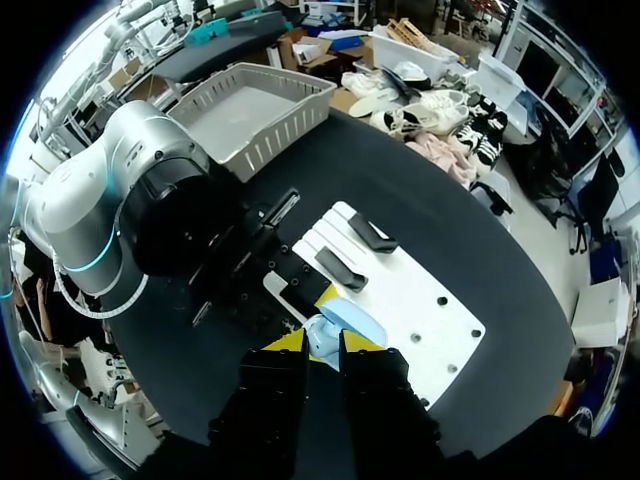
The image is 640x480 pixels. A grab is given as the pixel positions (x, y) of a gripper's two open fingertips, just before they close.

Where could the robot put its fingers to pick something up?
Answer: [[313, 252], [361, 299]]

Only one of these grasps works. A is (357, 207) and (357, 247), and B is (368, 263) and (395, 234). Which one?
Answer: B

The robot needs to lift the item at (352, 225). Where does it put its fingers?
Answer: [[359, 250], [379, 227]]

